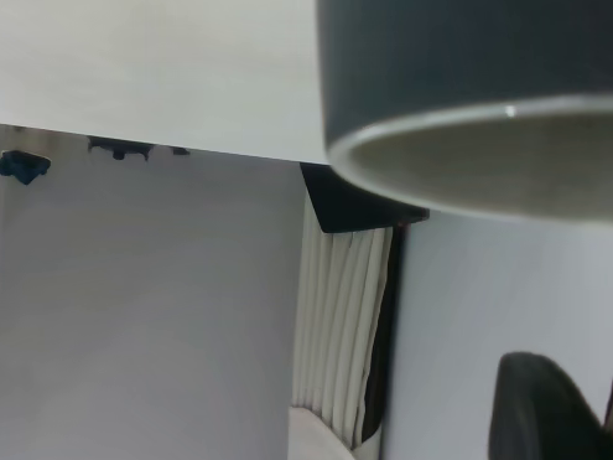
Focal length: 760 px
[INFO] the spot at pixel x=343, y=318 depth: 1.22 m
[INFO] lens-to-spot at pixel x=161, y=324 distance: 1.39 m
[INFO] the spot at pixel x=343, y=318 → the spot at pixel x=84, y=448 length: 0.53 m
